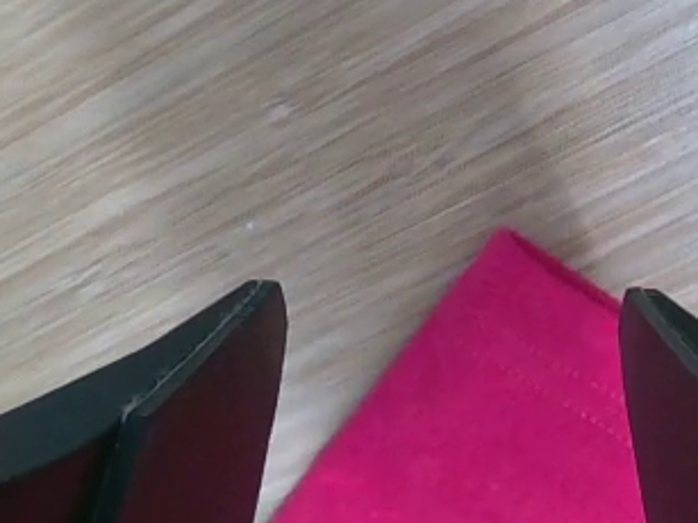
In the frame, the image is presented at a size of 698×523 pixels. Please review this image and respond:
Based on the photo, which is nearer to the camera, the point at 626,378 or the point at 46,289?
the point at 626,378

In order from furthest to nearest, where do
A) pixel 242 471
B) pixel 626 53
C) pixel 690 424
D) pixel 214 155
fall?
1. pixel 214 155
2. pixel 626 53
3. pixel 242 471
4. pixel 690 424

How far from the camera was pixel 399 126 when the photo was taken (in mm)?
168

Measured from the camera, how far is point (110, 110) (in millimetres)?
178

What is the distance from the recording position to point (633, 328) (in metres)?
0.14

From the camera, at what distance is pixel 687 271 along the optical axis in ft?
0.54

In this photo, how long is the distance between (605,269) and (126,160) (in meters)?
0.10

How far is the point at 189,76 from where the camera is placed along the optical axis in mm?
173

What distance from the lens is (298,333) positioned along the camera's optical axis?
0.18 metres

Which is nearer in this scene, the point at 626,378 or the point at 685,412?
the point at 685,412

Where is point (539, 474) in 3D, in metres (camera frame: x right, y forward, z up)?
(0.039, 0.181, -0.043)

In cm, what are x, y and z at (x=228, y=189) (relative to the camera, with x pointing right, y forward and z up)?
(-2.3, 17.8, 1.4)

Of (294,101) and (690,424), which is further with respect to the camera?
(294,101)

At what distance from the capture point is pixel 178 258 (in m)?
0.18

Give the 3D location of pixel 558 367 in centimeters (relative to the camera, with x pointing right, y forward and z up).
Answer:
(4.2, 17.5, -2.1)

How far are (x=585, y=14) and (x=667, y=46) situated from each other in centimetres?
1.6

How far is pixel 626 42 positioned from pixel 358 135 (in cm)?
5.3

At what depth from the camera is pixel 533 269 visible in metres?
0.17

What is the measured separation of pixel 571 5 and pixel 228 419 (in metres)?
0.09

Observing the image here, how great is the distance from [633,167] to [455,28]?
1.66 inches

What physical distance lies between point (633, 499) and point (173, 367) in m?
0.11

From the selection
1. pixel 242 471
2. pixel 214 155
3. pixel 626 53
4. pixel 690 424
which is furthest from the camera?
pixel 214 155

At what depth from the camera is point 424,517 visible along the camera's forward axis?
189 mm
